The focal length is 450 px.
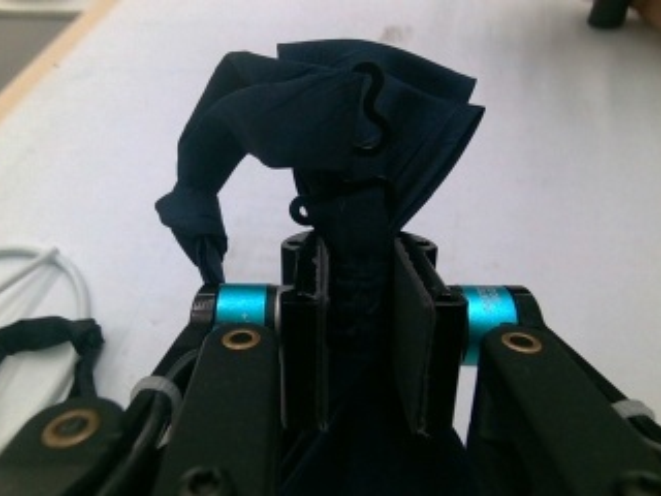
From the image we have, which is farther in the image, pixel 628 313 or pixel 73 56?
pixel 73 56

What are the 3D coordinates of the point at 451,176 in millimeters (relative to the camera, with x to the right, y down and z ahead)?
(72, -42, 270)

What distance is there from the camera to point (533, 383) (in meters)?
0.063

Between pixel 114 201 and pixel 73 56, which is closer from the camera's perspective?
pixel 114 201

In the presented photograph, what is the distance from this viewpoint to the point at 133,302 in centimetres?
24.1

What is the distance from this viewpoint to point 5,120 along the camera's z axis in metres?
0.351

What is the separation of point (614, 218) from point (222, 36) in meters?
0.333

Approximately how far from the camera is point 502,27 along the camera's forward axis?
13.77 inches

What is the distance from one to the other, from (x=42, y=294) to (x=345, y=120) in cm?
23.7

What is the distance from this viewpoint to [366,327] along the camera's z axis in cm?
9.8

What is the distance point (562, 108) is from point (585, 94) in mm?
21

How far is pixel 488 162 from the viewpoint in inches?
10.75

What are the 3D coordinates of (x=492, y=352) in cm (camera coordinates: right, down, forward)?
(2.5, 1.6, 7.1)

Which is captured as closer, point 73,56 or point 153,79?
point 153,79

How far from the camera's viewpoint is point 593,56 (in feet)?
1.047

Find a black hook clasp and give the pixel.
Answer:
(374, 85)

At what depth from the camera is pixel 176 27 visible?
40.5cm

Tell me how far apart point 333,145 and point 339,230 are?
0.019m
